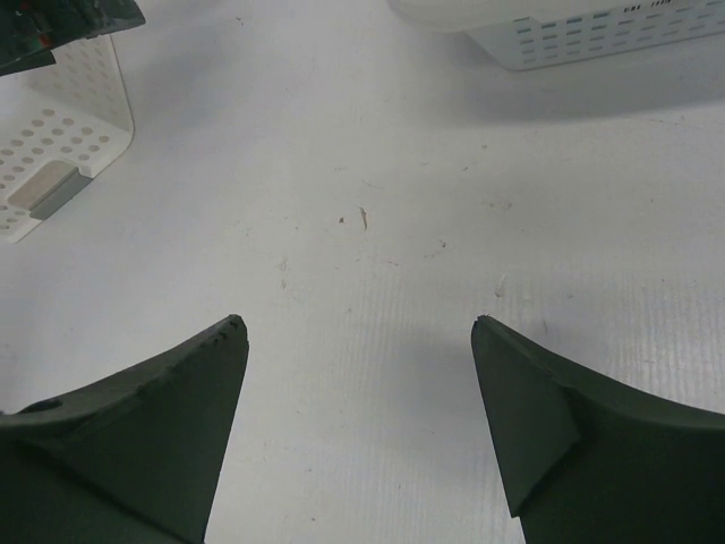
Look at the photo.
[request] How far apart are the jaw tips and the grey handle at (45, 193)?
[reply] approximately 408 mm
